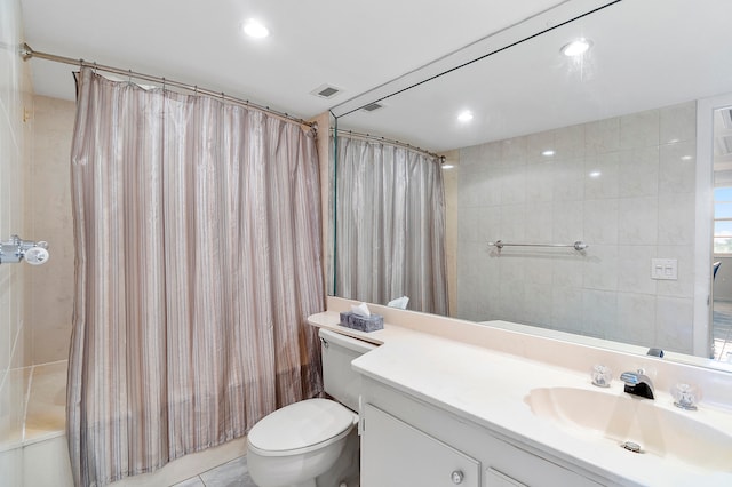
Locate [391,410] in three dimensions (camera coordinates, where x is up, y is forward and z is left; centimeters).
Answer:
(-60, 119, -9)

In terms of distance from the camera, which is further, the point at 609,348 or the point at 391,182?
the point at 391,182

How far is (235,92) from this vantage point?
6.50 feet

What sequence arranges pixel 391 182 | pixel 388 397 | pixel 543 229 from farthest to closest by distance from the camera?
1. pixel 391 182
2. pixel 543 229
3. pixel 388 397

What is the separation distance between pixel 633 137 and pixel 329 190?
67.3 inches

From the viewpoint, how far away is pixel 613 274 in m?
1.28

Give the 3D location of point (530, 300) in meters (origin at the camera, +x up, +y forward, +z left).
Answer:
(-0.26, 1.50, -0.75)

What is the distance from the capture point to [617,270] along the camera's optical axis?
128cm

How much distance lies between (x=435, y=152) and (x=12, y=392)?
2039mm

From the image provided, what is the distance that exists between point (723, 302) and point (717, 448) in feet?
1.57

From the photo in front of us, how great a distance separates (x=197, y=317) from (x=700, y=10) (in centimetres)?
248

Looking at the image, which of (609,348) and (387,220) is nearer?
(609,348)

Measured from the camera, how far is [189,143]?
1.84 metres

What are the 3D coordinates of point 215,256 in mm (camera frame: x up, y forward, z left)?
(-76, 1909, 872)

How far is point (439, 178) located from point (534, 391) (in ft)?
3.81

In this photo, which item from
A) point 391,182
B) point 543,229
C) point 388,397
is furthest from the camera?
point 391,182

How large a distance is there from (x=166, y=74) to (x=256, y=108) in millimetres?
502

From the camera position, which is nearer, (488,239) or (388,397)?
(388,397)

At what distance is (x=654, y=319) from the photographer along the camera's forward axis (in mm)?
1192

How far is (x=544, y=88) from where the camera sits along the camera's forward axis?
1.46 meters

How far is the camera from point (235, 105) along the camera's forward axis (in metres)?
2.00

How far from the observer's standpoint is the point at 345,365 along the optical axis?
183 cm

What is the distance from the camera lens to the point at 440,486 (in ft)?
3.30
